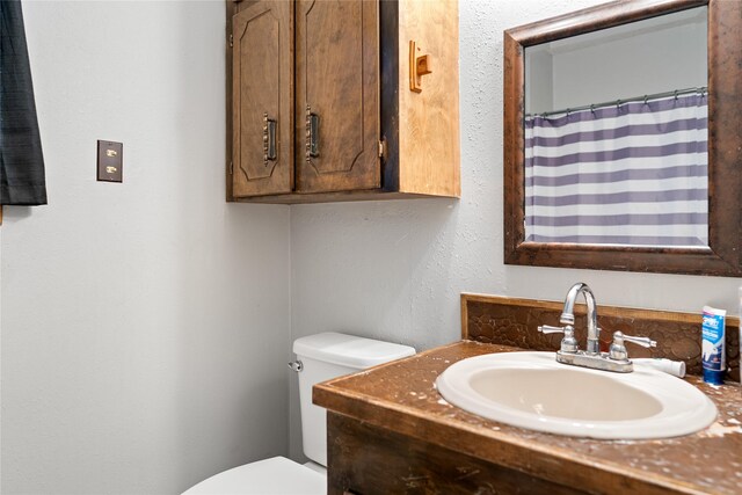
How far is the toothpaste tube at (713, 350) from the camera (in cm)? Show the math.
Endpoints: (713, 307), (713, 384)
Real size ≈ 15.4 cm
Size in pixels = 384 - 307 = 77 px
Focal length ≈ 510 px
Depth = focal length * real size / size in pixels = 510 * 15.4 / 77 = 102.0 cm
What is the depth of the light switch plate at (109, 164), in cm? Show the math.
Endpoints: (110, 140), (110, 182)
Real size ≈ 11.9 cm
Size in pixels = 182 - 140 = 42 px
Depth = focal length * real size / size in pixels = 510 * 11.9 / 42 = 144.5 cm
